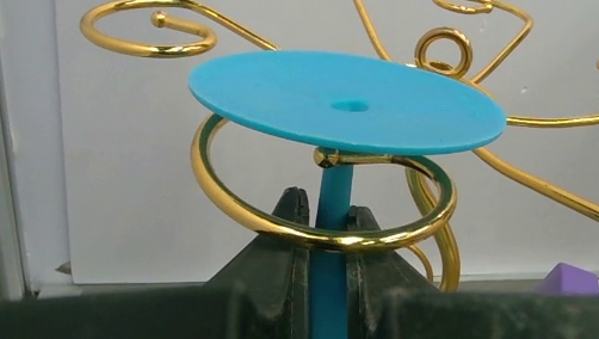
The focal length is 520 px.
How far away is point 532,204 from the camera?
0.595 m

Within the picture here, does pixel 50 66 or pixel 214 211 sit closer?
pixel 50 66

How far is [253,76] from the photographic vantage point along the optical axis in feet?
0.426

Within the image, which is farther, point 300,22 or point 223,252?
point 223,252

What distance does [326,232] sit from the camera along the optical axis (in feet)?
0.333

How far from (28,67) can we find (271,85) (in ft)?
1.251

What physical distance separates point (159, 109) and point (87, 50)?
7.4 centimetres

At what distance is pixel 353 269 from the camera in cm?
9.5

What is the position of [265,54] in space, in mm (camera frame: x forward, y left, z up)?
(148, 9, 33)

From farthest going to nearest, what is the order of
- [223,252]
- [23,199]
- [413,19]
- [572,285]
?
[223,252] > [23,199] > [413,19] > [572,285]

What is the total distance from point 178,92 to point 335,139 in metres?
0.388

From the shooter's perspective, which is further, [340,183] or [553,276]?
[553,276]

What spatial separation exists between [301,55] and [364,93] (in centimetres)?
2.8

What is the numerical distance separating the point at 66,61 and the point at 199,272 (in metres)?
0.251

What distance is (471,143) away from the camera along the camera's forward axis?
0.343 feet

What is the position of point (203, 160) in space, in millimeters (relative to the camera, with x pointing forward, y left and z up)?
(118, 21, 2)

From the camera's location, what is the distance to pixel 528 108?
0.527m

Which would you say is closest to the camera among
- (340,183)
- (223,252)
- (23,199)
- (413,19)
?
(340,183)

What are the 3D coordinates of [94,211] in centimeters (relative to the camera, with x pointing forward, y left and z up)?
(51.2, 19.4, -4.0)

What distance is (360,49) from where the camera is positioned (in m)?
0.470

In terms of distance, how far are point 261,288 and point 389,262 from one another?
1.01 inches

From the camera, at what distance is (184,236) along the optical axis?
0.541m

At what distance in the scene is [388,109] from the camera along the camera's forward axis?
12.4 cm
